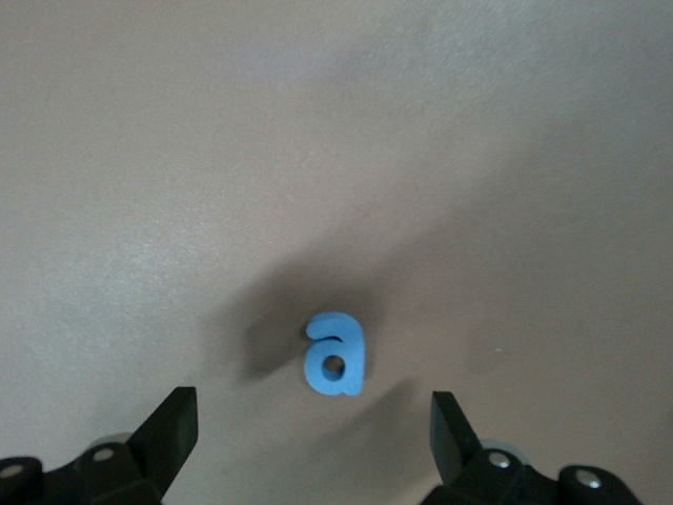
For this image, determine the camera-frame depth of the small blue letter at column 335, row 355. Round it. 7in.
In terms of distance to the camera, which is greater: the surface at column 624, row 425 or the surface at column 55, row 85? The surface at column 624, row 425.
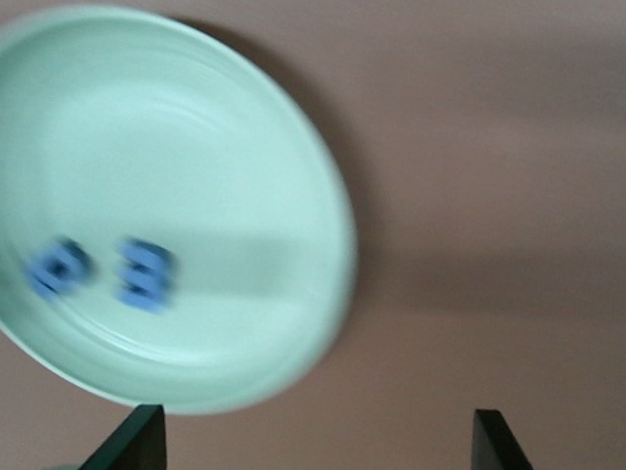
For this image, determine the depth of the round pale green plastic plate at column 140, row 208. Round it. 10in.
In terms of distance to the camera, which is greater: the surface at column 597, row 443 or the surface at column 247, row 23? The surface at column 597, row 443.
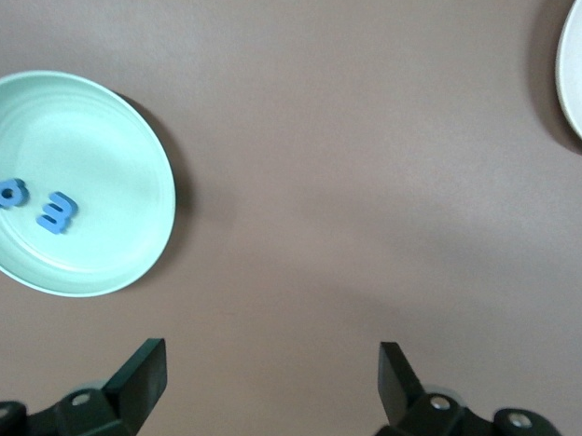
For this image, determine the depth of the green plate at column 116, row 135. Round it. 13in.
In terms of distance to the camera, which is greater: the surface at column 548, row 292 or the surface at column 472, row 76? The surface at column 548, row 292.
